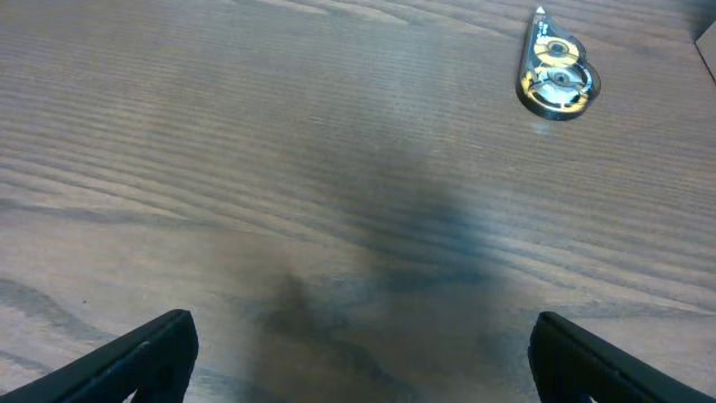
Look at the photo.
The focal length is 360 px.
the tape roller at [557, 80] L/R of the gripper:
right
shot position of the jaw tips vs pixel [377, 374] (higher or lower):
higher
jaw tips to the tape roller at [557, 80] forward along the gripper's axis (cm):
16.5
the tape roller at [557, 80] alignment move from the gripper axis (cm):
12.3 to the right, 4.2 up
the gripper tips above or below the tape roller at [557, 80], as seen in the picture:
below
